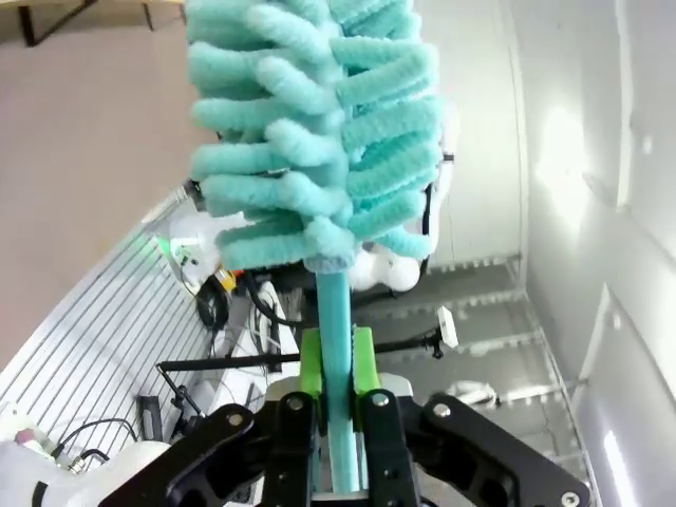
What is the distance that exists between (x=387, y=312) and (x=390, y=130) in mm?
3865

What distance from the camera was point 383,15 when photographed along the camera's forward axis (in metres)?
0.092

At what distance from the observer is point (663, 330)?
1.473 m

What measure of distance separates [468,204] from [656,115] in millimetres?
2500

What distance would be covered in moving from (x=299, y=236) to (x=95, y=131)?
2.267 ft

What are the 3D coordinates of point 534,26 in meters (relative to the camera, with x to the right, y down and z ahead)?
(1.519, -1.810, 2.331)

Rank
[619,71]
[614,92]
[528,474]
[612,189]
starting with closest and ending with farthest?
[528,474]
[619,71]
[614,92]
[612,189]

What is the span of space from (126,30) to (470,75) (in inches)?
123.50

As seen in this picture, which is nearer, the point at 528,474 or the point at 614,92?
the point at 528,474

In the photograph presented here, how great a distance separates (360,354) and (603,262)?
8.707ft

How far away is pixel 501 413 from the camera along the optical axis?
2588 millimetres

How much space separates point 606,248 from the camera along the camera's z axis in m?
2.060

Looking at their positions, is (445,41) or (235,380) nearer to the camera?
(235,380)

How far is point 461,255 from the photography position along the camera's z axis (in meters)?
4.171

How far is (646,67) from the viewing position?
1.246 meters

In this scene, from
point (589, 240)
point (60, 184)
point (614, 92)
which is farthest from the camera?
point (589, 240)

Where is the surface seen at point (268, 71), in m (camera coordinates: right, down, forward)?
(-0.017, -0.044, 0.081)

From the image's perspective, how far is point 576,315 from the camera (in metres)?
2.633

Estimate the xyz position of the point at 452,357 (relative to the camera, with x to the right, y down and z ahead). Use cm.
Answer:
(98.5, 85.7, 318.8)

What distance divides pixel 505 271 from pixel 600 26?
2.858m

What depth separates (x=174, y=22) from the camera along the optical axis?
2.790 feet

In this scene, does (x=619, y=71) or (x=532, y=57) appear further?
(x=532, y=57)

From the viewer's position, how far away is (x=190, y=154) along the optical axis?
921 millimetres
